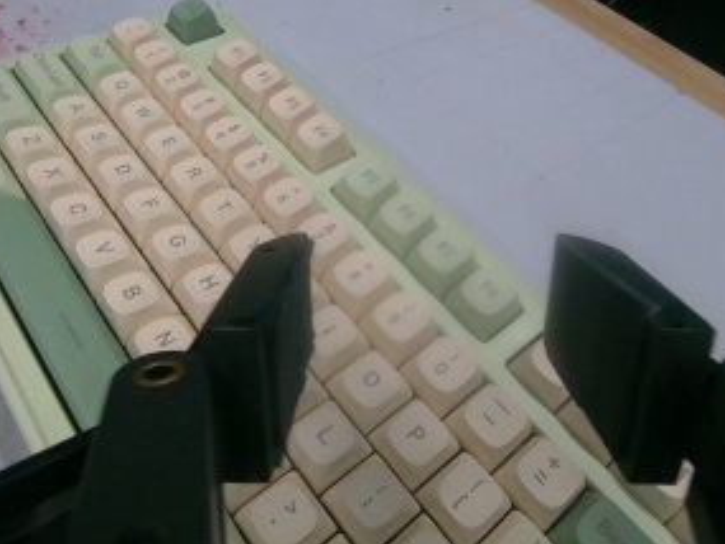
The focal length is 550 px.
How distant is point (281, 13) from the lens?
322 millimetres

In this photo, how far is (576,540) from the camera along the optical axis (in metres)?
0.130

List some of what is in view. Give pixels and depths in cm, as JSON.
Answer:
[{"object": "keyboard", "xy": [166, 186], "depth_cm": 19.2}]

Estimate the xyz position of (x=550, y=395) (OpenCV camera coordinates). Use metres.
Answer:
(0.053, 0.034, 0.153)

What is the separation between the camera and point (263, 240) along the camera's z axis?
175mm

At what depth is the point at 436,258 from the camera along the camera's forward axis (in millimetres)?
172

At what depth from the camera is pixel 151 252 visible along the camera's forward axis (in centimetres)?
17.1

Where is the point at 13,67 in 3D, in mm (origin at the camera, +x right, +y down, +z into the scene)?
(-137, -81, 220)

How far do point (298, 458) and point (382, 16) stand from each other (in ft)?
0.943

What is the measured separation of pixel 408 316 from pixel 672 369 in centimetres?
9.3

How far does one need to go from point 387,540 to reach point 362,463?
0.018 m

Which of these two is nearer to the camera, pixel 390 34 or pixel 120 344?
pixel 120 344

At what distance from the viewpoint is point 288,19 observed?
1.048ft

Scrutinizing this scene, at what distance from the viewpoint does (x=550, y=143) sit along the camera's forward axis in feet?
0.927

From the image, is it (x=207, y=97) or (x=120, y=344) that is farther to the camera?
(x=207, y=97)

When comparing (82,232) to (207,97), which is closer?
(82,232)

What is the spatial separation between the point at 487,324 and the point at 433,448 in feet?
0.137

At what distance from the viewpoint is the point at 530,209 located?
0.816 ft
